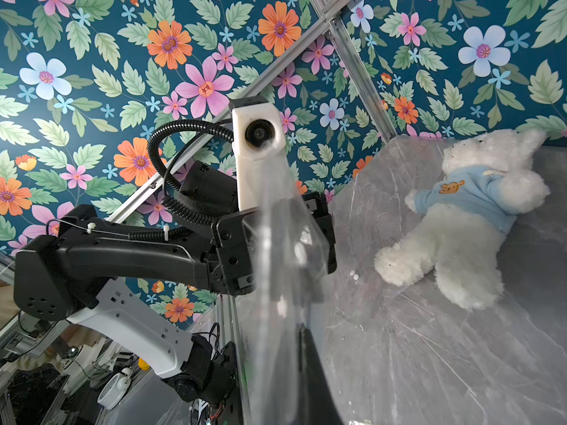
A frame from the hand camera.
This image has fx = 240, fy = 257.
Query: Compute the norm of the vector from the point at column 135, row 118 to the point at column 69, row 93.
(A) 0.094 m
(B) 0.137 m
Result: (B) 0.137 m
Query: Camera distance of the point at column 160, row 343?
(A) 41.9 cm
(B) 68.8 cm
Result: (A) 41.9 cm
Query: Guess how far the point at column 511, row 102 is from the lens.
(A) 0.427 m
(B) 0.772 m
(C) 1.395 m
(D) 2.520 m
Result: (A) 0.427 m
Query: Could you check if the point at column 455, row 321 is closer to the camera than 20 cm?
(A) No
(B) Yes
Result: (A) No
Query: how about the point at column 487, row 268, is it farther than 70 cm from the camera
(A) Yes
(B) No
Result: (B) No
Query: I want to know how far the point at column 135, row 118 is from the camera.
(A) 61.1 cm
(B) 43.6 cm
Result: (A) 61.1 cm
